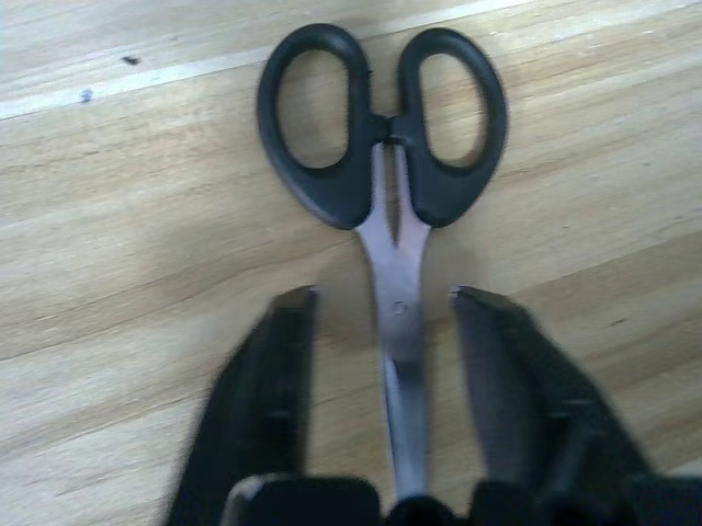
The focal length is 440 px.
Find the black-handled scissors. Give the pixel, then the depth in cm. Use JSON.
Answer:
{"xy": [380, 144], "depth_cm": 11.7}

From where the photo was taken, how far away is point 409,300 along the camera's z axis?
0.118m

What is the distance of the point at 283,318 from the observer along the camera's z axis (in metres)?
0.097

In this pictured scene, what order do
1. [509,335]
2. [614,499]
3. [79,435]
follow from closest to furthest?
[614,499], [509,335], [79,435]

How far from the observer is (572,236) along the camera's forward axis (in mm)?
133

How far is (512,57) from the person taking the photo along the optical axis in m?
0.130

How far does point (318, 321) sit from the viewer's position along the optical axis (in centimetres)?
11.9

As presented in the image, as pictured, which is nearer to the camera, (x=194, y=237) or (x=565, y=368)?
(x=565, y=368)

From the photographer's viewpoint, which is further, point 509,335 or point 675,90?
point 675,90

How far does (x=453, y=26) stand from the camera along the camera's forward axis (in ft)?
0.415

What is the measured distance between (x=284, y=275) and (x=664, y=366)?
123 millimetres

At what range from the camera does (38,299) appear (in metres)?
0.110

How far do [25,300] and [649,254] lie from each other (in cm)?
18.2

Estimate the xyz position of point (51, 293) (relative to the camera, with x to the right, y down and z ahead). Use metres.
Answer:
(-0.078, 0.007, 0.111)

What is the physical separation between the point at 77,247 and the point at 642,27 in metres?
0.182

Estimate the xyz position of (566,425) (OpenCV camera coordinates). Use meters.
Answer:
(0.036, 0.027, 0.071)

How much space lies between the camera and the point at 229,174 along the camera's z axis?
11.7 cm

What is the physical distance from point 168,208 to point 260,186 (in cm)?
2.5
